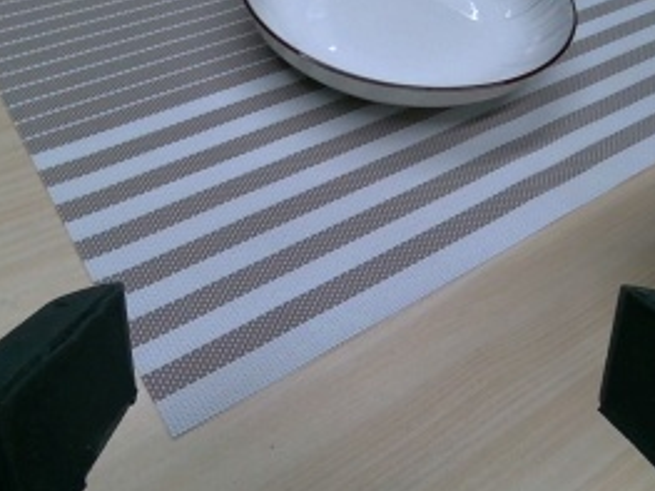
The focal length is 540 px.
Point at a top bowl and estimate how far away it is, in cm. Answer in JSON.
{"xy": [409, 43], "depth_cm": 30.3}
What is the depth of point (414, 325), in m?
0.21
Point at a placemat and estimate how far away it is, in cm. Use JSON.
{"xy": [280, 203], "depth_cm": 24.0}
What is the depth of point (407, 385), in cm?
19.8
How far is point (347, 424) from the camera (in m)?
0.19
